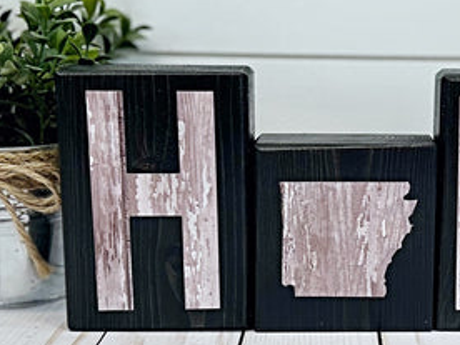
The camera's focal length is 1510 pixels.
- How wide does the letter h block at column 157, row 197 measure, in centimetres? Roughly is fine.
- 9 centimetres
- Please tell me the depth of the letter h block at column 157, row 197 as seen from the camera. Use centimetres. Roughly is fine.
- 74 centimetres
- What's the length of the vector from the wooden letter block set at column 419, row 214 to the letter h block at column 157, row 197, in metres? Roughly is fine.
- 0.13 metres
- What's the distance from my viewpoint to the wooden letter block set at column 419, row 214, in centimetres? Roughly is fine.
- 75 centimetres
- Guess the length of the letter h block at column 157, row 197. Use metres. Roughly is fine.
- 0.13 metres
